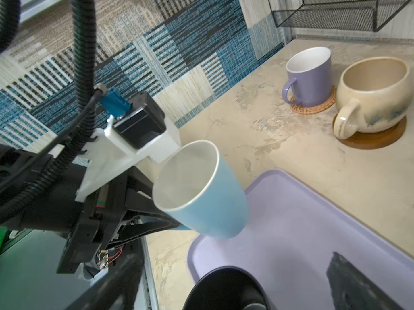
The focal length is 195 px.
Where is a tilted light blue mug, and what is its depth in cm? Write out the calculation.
Pixel: (209, 196)
Opposite edges: (170, 216), (234, 174)
Size in pixels = √((234 − 170)² + (216 − 174)²) = 77 px
Physical size ≈ 7.5 cm
Distance = focal length × physical size / size in pixels = 195 × 7.5 / 77 = 19.0 cm
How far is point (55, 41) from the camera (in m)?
0.474
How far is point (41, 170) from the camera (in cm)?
15.2
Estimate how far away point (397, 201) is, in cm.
26.2
